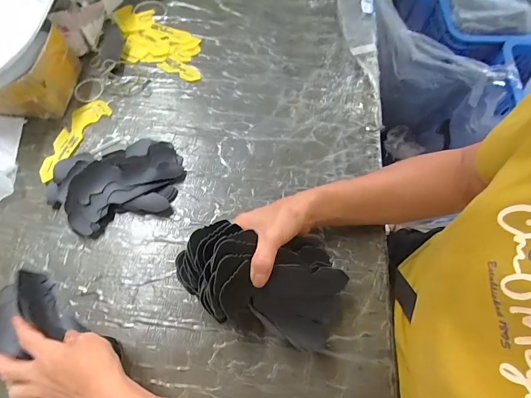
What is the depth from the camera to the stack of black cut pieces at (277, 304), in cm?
36.3
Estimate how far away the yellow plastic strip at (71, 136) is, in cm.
50.5
